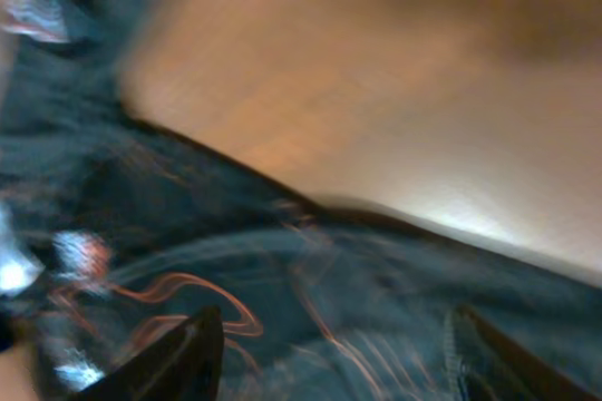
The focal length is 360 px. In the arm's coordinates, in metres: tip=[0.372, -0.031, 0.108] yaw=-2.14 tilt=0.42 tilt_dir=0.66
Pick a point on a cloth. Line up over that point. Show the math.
Cloth: at (164, 233)
Spot straight below the gripper: (417, 205)
Offset right in the image ≈ -0.198 m
Offset up in the image ≈ -0.050 m
Image right, in the arm's axes = (cos(yaw), sin(yaw)) = (cos(-2.14), sin(-2.14)) = (-0.539, -0.842)
Image up, in the arm's axes = (-sin(yaw), cos(yaw)) = (0.842, -0.539)
Move = offset right * image right + offset up * image up = -0.198 * (-0.539, -0.842) + (-0.050) * (0.842, -0.539) = (0.065, 0.194) m
Goal = tip + move = (0.372, -0.031) + (0.065, 0.194) = (0.437, 0.163) m
Length of the move = sqrt(0.065^2 + 0.194^2) = 0.205 m
Lined up before the move (within 0.02 m)? 0.205 >= 0.02, so no
